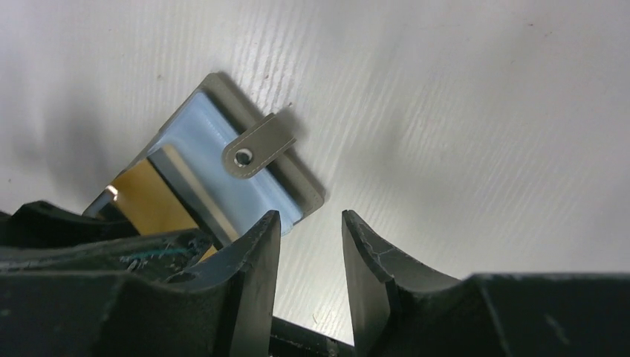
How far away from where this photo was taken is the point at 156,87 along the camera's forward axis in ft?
0.661

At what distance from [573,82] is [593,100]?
1.4 cm

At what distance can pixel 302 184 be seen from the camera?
203mm

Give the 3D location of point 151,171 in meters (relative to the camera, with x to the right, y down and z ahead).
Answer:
(-0.104, -0.005, 0.206)

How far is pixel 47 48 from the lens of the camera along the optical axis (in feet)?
0.674

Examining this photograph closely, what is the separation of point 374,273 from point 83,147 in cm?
23.7

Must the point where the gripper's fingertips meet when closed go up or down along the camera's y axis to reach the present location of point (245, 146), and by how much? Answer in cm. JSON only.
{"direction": "up", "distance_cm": 3.5}

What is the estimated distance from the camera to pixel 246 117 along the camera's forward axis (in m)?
0.195

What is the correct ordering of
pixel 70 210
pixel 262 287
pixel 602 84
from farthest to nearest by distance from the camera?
pixel 70 210 → pixel 602 84 → pixel 262 287

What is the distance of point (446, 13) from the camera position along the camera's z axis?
161 millimetres

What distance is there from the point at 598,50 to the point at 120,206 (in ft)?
0.927

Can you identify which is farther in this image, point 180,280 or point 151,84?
point 151,84

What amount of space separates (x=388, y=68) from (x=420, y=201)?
0.081 meters

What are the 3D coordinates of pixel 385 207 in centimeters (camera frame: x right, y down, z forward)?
(4.5, 1.8, 20.3)

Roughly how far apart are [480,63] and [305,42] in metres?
0.093

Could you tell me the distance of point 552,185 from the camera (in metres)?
0.180

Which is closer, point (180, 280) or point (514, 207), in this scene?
point (180, 280)

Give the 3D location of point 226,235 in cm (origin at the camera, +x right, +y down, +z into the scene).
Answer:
(-5.8, 3.7, 21.6)

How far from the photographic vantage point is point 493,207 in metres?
0.190

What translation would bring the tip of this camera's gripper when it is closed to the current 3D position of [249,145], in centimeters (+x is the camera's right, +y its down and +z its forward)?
(-3.4, -3.6, 2.8)

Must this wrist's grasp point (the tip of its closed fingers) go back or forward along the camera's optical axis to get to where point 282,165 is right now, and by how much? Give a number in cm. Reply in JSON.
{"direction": "forward", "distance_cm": 5.1}

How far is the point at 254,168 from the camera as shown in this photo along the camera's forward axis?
0.178m

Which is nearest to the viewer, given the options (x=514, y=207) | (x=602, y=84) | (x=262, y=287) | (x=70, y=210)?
(x=262, y=287)

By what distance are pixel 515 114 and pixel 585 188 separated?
0.059 meters

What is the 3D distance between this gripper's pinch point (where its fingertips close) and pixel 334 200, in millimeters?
60

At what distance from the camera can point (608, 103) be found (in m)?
0.163

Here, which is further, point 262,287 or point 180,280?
point 262,287
